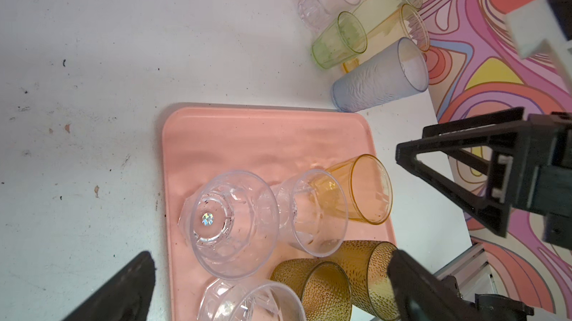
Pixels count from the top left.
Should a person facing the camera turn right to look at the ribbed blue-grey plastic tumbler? no
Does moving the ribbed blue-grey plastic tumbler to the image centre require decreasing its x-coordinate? yes
